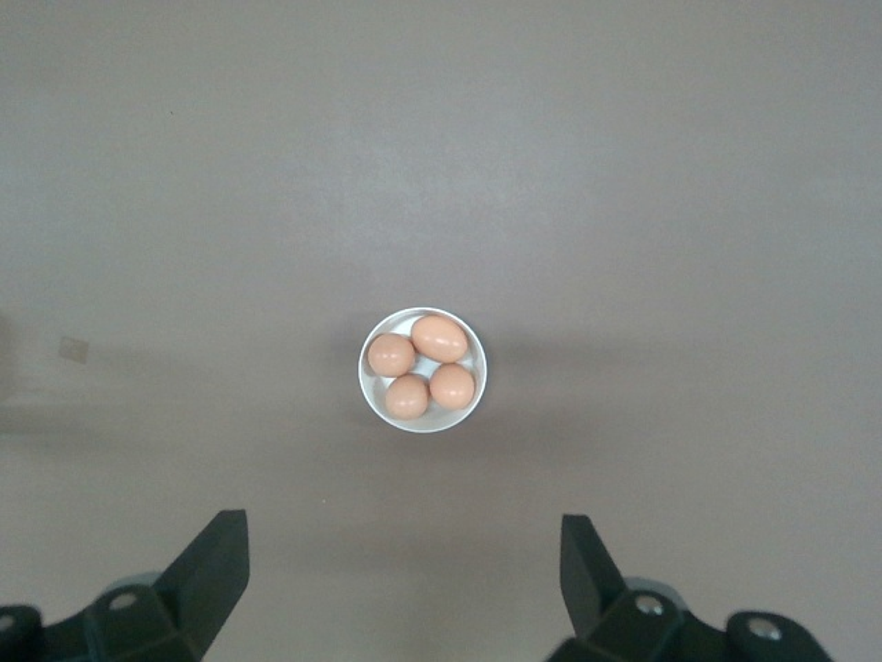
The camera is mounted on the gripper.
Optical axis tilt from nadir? Approximately 8°.
